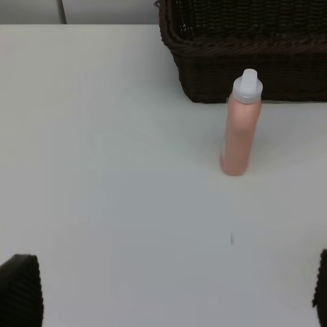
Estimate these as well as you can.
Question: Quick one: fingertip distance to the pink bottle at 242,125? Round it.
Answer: ~0.30 meters

